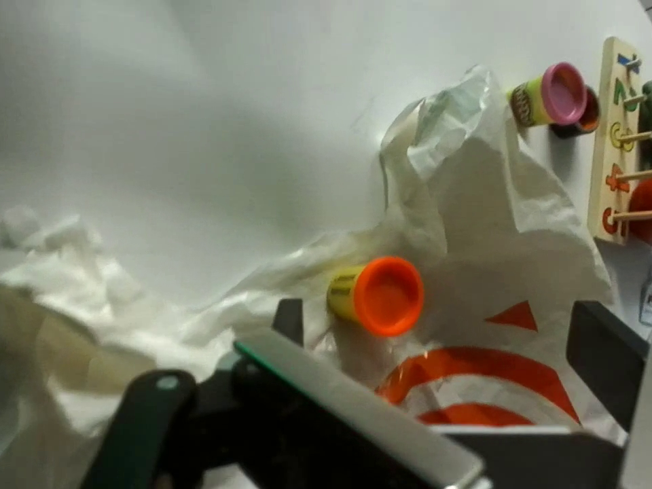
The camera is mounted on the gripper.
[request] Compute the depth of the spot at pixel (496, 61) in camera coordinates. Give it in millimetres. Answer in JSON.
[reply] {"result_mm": 439}
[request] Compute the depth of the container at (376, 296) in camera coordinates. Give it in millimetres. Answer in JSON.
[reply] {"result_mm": 319}
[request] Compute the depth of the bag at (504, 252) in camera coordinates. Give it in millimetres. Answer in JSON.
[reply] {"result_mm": 367}
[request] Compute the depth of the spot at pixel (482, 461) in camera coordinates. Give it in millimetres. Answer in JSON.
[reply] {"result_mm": 75}
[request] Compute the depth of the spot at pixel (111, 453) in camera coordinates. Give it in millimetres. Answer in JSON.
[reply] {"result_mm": 83}
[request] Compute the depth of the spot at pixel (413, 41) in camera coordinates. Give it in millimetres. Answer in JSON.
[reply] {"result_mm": 400}
